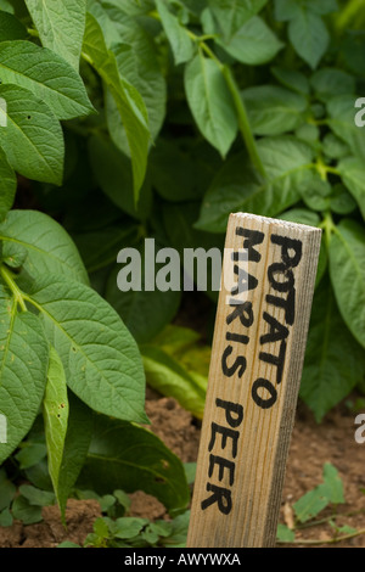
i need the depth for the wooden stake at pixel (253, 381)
758 millimeters.
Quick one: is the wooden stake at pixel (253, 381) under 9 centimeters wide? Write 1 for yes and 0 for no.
1
